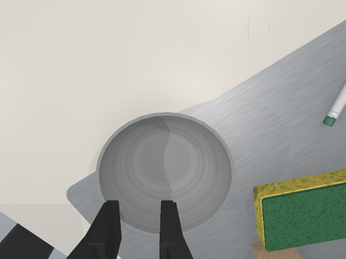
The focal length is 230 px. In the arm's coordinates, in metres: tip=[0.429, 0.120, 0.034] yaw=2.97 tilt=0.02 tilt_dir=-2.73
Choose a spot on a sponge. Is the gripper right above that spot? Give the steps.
Sponge: pixel (303, 210)
Where the gripper would land: (151, 141)
Error right in the picture ≈ 0.169 m
Error up in the picture ≈ -0.071 m
Picture right, in the arm's axes = (cos(yaw), sin(yaw)) = (cos(2.97), sin(2.97)) = (-0.985, 0.171)
Picture up, in the arm's axes = (-sin(yaw), cos(yaw)) = (-0.171, -0.985)
Move = error right * picture right + error up * picture up = 0.169 * (-0.985, 0.171) + (-0.071) * (-0.171, -0.985) = (-0.154, 0.099) m
New position = tip + move = (0.429, 0.120) + (-0.154, 0.099) = (0.275, 0.219) m
Length of the move = sqrt((-0.154)^2 + 0.099^2) = 0.183 m
Lined up (within 0.02 m)? 0.183 >= 0.02, so no
